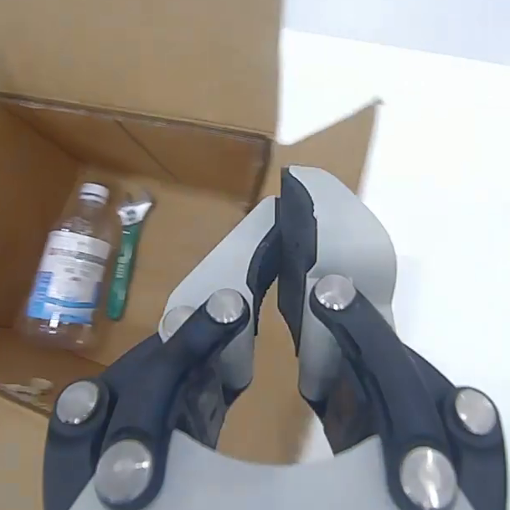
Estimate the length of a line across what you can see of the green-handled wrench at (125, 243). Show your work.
True span ~ 13.7 cm
Opposite edges: (107, 313), (138, 197)
Span in the image = sqrt((138 - 107)**2 + (313 - 197)**2) = 120 px
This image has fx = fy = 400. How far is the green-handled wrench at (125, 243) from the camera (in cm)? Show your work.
Depth = focal length * true span / span in the image = 400 * 13.7 / 120 = 45.7 cm
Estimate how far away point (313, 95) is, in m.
0.495
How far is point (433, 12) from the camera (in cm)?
122.7
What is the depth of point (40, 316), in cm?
42.0
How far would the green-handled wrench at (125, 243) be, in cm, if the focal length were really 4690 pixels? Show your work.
Depth = focal length * true span / span in the image = 4690 * 13.7 / 120 = 535.4 cm
